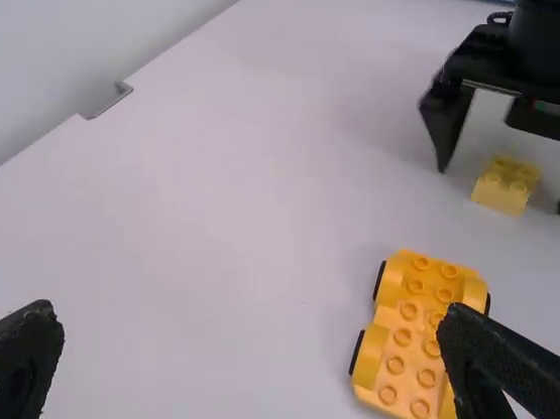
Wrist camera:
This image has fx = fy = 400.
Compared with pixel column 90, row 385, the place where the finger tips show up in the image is higher.
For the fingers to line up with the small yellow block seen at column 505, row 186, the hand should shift 17.7 cm right.
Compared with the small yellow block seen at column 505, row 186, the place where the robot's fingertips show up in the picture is lower.
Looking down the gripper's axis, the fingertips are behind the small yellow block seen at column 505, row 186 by 16.9 cm.
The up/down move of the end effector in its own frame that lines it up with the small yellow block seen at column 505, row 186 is 4.9 cm down.
